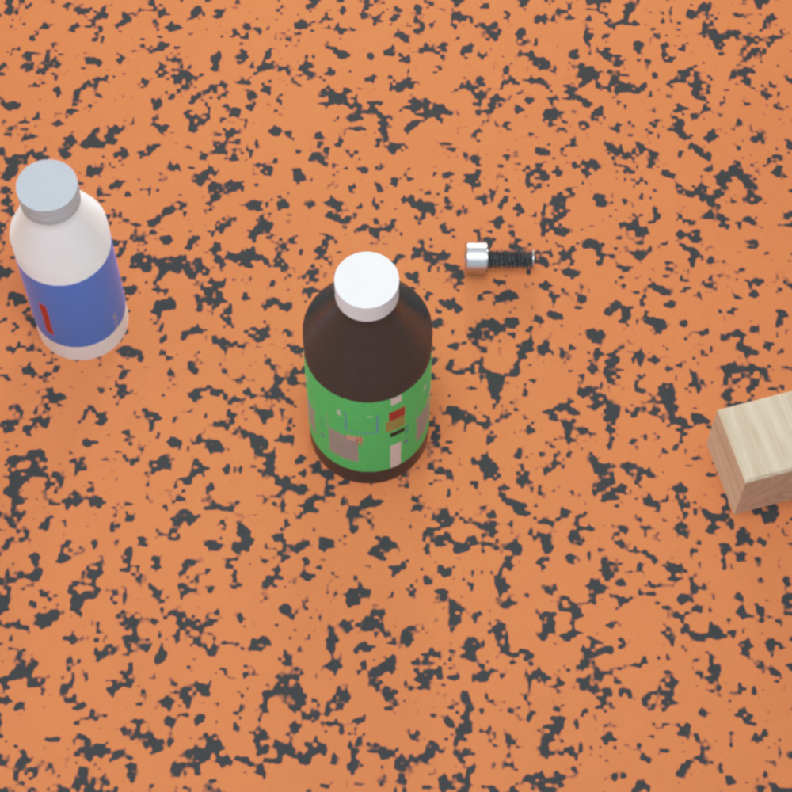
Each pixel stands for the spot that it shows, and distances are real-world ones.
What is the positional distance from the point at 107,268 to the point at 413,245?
0.183 meters

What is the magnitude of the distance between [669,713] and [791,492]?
13.5 centimetres

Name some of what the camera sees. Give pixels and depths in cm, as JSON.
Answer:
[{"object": "bolt", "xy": [489, 259], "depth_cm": 115.0}]

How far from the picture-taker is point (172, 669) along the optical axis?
105.7cm

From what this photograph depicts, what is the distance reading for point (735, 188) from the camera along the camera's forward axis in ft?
3.890

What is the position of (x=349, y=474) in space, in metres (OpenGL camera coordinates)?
(-0.024, -0.041, -1.096)

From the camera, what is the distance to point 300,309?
115.0cm

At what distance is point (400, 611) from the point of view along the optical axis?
1.071m

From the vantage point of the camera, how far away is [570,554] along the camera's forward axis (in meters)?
1.086

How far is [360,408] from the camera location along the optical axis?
1.023 meters

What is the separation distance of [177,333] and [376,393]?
0.176 m

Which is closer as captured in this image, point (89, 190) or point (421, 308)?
point (421, 308)

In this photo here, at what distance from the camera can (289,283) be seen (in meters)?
1.157

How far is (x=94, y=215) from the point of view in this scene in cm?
105.1

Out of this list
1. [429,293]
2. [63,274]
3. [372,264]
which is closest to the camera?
[372,264]

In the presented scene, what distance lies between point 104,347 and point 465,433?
20.0 centimetres

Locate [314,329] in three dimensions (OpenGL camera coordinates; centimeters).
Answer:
(-3.9, 3.2, -100.6)

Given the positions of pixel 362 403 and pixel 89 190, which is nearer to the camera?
pixel 362 403
